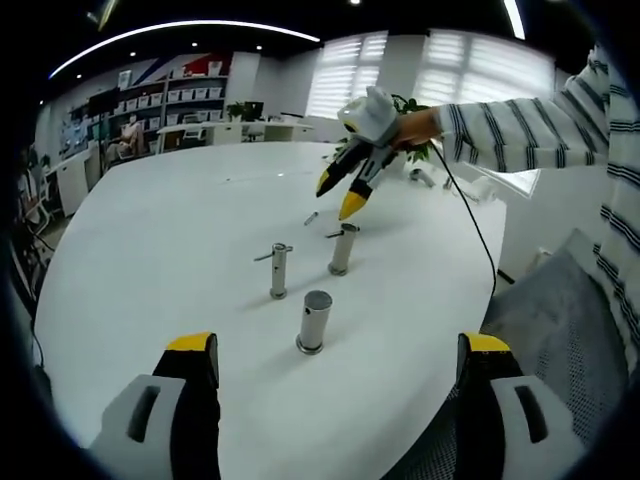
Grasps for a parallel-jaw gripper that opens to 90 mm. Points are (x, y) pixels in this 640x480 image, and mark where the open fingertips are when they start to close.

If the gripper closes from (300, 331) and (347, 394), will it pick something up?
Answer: No

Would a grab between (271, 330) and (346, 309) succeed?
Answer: Yes

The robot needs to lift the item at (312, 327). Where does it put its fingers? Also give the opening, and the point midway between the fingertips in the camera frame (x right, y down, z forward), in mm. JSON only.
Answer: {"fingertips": [[288, 318], [338, 329]], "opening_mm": 41, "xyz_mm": [-17, 64, 160]}

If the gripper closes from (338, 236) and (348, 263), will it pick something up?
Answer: Yes

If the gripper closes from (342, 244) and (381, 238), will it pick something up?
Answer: No

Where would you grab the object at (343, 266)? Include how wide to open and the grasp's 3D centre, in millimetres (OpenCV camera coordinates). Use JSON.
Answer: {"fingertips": [[326, 245], [356, 255]], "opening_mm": 39, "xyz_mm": [9, 8, 253]}

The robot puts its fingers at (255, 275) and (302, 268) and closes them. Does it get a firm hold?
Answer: Yes

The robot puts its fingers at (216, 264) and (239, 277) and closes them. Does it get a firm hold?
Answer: No

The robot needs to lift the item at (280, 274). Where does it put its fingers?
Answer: [[266, 265], [293, 277]]

